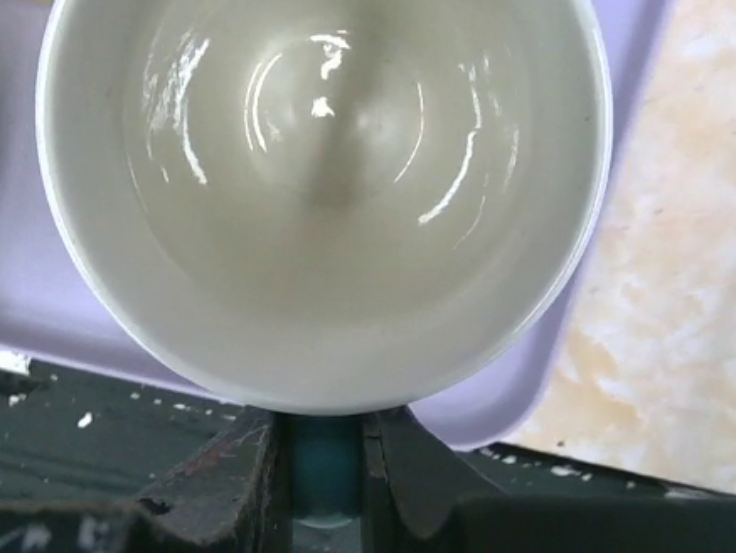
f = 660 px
<question>Which one is closer up, the spot at (305, 462) or the spot at (661, 233)?</question>
<answer>the spot at (305, 462)</answer>
<question>Which one is farther, camera-wise: the spot at (253, 439) or the spot at (443, 105)?</question>
<answer>the spot at (443, 105)</answer>
<question>Depth of the spot at (499, 149) from the viewer?</question>
<answer>0.124m</answer>
<question>Along the viewing direction, how far away is the spot at (282, 112)?</question>
<answer>0.138m</answer>
